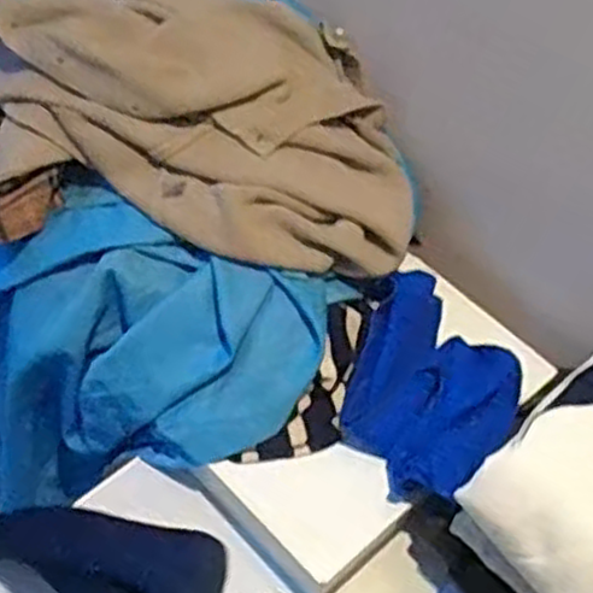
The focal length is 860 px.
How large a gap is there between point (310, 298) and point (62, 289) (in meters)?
0.21

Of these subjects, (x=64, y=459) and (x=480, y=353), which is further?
(x=64, y=459)

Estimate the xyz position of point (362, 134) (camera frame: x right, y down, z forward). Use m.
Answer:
(0.058, -0.144, 0.787)

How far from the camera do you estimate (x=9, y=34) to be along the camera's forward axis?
0.73 meters

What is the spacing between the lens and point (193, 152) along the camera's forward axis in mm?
733

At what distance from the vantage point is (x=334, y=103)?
0.78 meters

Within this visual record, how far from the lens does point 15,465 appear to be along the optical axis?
0.85m

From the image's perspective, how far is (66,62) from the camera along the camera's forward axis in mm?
719

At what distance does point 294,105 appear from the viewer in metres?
0.76

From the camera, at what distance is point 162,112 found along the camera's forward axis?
0.73 metres

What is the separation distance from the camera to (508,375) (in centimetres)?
72.4

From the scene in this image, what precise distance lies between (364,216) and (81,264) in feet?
0.80

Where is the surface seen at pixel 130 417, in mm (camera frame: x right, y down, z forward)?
(-141, 103, 719)

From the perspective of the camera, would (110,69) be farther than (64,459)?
No

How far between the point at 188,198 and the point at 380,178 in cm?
17.0

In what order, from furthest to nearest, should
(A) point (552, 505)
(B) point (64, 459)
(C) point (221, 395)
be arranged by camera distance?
(B) point (64, 459) > (C) point (221, 395) > (A) point (552, 505)

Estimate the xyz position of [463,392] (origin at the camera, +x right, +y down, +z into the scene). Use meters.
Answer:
(0.137, 0.080, 0.719)

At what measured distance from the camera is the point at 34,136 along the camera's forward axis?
716 millimetres

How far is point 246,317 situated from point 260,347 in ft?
0.09

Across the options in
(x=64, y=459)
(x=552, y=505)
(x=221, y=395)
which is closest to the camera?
(x=552, y=505)

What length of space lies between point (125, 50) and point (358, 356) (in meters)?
0.33

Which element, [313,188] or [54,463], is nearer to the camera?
[313,188]

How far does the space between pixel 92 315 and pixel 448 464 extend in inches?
12.59
